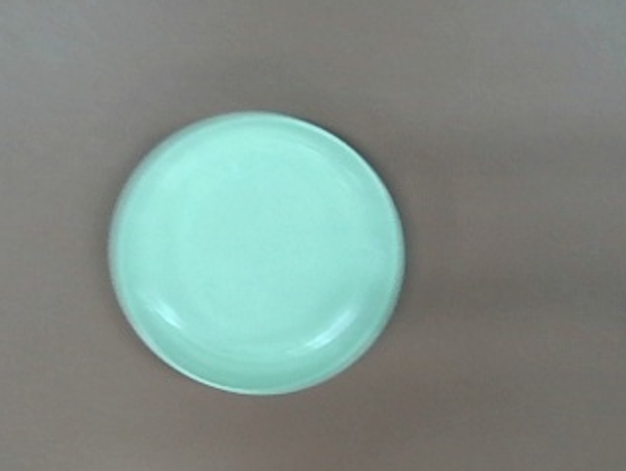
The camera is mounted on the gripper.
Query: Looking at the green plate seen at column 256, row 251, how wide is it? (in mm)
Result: approximately 205 mm
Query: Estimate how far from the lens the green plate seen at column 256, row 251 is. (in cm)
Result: approximately 55.3 cm
